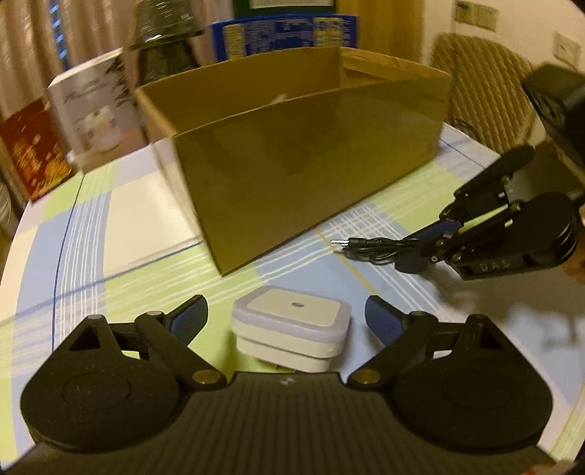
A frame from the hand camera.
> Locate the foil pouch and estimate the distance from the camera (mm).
no foil pouch in view
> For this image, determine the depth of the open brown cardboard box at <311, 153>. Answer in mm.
192 millimeters
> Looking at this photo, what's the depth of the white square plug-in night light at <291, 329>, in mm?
110 millimeters
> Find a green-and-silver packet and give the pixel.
not visible
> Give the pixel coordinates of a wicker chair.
<482, 91>
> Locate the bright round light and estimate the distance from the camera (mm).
not found
